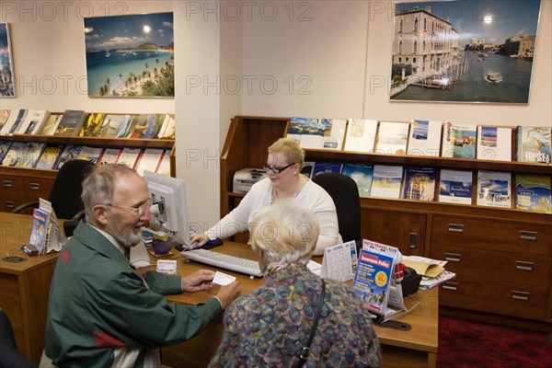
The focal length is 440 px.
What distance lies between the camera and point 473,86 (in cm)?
365

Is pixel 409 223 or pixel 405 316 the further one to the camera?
pixel 409 223

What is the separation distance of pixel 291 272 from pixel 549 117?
317 cm

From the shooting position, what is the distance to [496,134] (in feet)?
11.6

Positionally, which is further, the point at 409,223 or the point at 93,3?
the point at 93,3

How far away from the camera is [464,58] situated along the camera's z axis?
11.9ft

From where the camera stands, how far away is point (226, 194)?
13.0ft

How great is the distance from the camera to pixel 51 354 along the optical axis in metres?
1.56

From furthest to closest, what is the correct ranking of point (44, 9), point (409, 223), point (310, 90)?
point (44, 9)
point (310, 90)
point (409, 223)

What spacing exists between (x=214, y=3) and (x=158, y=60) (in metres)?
1.06

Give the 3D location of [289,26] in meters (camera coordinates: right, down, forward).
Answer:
(0.13, -1.49, 4.12)

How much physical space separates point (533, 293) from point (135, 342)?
3002mm

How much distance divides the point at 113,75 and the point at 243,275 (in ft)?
11.4

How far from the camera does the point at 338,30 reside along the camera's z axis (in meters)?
3.97

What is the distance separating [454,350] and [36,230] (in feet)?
9.08

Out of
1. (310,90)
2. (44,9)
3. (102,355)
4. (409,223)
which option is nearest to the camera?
(102,355)

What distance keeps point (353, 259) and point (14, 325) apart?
1.81m

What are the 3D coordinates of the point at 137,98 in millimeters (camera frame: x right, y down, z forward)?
(-1489, -915, 4680)

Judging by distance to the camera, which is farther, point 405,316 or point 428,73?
point 428,73

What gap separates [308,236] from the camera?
1.44m

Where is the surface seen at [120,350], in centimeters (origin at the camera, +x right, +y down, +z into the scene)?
(-54, 58, 152)

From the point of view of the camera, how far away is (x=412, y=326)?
1.65 metres

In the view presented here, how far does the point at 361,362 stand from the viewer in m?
1.26
